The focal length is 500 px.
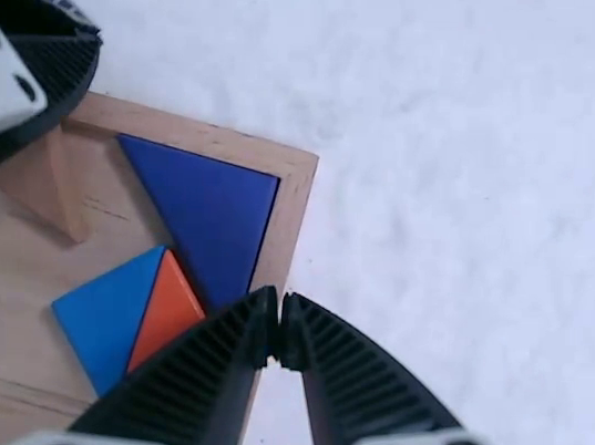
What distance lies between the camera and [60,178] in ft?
0.441

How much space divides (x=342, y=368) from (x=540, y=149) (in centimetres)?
11.0

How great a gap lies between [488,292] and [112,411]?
0.116 m

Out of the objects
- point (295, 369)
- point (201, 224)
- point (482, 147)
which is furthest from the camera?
point (482, 147)

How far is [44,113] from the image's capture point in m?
0.102

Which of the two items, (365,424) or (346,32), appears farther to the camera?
(346,32)

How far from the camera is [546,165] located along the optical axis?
16.2 centimetres

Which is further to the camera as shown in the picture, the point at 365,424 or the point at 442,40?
the point at 442,40

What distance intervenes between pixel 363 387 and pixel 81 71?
0.097 m

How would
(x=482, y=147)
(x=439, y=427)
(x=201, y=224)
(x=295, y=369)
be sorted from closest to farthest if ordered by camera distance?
(x=439, y=427), (x=295, y=369), (x=201, y=224), (x=482, y=147)

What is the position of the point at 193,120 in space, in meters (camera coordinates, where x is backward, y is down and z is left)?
(-0.144, -0.030, 0.030)

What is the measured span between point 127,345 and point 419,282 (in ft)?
0.283

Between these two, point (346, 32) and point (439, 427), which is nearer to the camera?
point (439, 427)

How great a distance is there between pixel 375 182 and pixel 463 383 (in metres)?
0.067

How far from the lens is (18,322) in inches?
5.51

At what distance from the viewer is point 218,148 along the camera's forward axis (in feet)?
0.472

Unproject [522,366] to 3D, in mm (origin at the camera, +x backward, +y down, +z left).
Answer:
(-154, 44, -69)

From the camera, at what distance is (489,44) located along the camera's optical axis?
165 mm

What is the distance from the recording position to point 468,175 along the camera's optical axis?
15.9cm

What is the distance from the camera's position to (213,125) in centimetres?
14.5

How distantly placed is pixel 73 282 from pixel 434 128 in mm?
119

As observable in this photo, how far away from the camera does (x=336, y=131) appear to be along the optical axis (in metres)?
0.157

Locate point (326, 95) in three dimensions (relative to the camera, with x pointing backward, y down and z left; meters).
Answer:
(-0.158, -0.040, -0.009)
